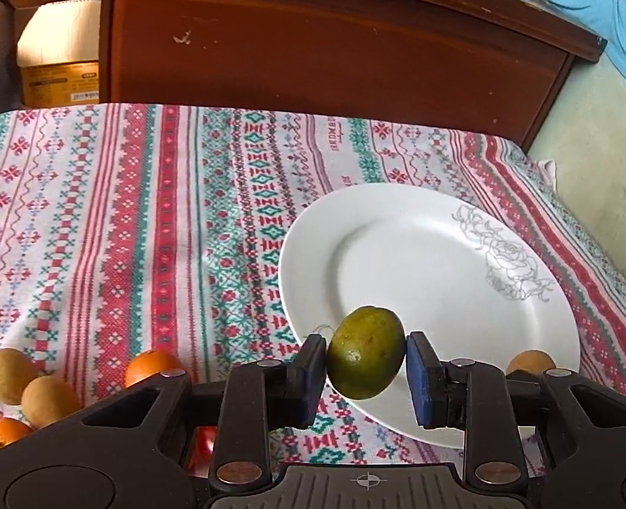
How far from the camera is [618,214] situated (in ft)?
1.13

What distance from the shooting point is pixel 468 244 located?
0.32 metres

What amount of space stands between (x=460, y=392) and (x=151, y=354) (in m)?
0.14

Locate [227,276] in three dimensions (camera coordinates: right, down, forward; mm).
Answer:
(-49, 13, 252)

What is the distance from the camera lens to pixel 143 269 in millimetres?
243

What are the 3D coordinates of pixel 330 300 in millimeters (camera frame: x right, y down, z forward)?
(9, 26, 249)

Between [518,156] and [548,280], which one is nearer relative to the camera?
[548,280]

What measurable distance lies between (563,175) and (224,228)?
35.9 centimetres

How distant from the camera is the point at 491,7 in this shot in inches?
12.24

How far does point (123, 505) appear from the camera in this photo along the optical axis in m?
0.05

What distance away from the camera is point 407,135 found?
1.301ft

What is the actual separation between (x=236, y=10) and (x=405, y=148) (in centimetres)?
19.5

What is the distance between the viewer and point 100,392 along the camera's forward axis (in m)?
0.19

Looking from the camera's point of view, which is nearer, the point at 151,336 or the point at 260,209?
the point at 151,336

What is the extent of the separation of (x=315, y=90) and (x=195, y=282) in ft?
0.70

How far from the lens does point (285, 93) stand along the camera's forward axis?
0.37 metres

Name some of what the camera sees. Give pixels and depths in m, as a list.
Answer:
- dark wooden cabinet [333, 31]: 0.329 m
- white plate [428, 266]: 0.291 m
- cardboard box [58, 57]: 0.400 m
- green citrus fruit [366, 353]: 0.139 m
- patterned tablecloth [132, 214]: 0.271 m

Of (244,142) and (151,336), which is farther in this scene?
(244,142)
